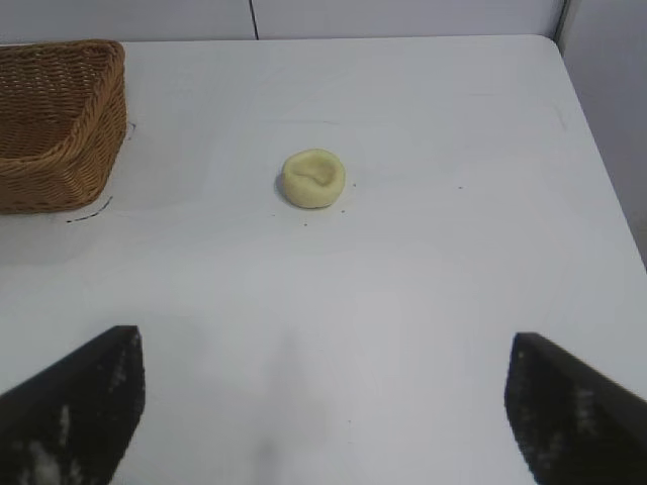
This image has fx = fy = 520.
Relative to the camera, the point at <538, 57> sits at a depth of 0.65 meters.
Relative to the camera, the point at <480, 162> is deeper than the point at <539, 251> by 0.08 meters.
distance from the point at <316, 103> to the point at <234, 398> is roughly 0.36 meters
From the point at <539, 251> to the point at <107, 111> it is 0.41 meters.
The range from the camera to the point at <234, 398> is 0.37 meters.
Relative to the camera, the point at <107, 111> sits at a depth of 0.50 meters.
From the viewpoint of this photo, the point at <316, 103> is 0.60 meters away.
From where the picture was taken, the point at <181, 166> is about 0.54 meters away.
